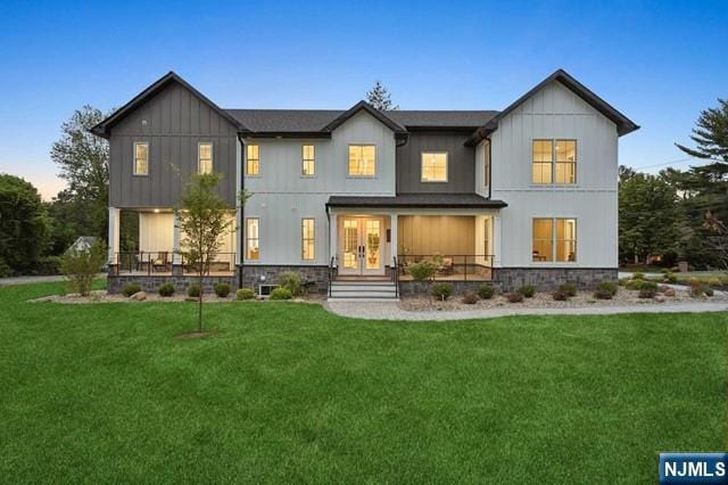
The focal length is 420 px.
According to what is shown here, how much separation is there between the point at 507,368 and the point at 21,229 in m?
32.9

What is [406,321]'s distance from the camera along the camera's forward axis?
1125 centimetres

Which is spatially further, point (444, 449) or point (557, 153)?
point (557, 153)

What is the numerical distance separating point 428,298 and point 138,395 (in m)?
10.7

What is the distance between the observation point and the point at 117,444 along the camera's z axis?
4793mm

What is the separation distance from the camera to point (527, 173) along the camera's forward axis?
17.1 m

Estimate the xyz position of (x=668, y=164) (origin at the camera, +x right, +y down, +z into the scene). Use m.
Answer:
(31.48, -8.06, 43.84)

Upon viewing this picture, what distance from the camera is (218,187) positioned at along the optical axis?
1780 centimetres

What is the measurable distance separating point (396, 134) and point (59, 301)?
14.1 meters

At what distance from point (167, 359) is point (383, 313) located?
6247mm

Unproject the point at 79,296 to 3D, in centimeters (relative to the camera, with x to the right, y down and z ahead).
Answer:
(-1107, 210, 1647)

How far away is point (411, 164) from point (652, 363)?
13.0 metres

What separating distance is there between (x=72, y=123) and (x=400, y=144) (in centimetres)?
3747

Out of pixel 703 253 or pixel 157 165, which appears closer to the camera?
pixel 157 165

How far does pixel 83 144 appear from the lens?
132 ft

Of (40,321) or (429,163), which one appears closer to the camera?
(40,321)

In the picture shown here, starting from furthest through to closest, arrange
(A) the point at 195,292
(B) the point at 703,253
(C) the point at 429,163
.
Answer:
(B) the point at 703,253 > (C) the point at 429,163 > (A) the point at 195,292

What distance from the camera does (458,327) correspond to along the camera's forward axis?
34.2ft

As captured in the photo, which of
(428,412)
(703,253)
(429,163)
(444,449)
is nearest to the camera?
(444,449)

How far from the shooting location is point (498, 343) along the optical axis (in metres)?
8.99

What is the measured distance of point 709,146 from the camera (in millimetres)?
37875

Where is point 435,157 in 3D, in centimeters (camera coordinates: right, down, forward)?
(318, -379, 1895)

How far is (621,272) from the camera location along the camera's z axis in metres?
30.1
